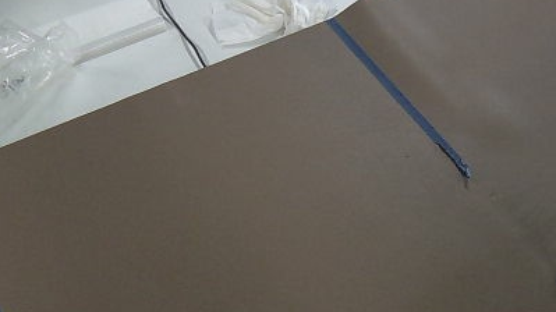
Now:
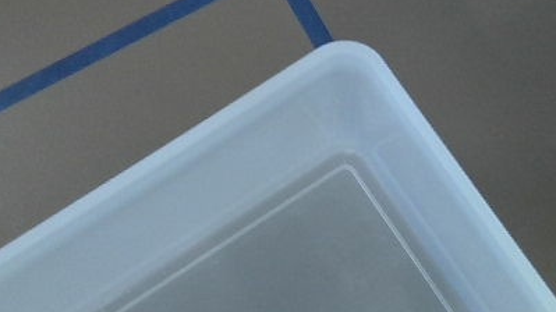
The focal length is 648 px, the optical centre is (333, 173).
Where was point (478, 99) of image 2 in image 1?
out of view
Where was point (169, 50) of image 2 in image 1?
out of view
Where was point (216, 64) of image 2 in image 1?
out of view
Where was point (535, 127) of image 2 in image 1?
out of view
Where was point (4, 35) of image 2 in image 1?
out of view
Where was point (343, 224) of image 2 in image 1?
out of view
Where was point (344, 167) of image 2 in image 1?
out of view
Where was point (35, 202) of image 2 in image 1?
out of view
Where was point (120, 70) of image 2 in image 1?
out of view
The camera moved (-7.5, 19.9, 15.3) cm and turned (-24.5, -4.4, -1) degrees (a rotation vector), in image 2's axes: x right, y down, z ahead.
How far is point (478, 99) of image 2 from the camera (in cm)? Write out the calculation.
In image 1: out of view, so can't triangulate
Estimated depth ≈ 29.9 cm
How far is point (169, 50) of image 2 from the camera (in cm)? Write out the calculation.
In image 1: out of view, so can't triangulate
Estimated depth ≈ 31.0 cm
